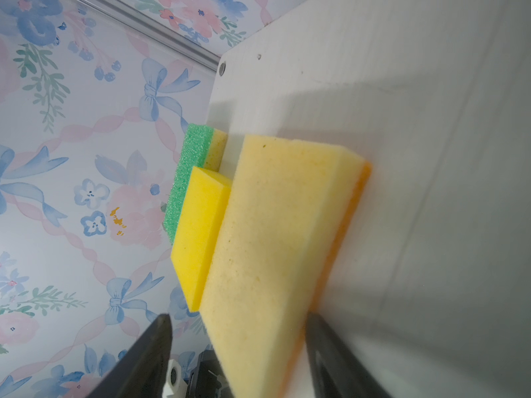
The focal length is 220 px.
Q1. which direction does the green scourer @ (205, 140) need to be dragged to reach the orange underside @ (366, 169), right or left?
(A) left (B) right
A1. B

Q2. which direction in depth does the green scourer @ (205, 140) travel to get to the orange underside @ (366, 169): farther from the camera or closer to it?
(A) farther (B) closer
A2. B

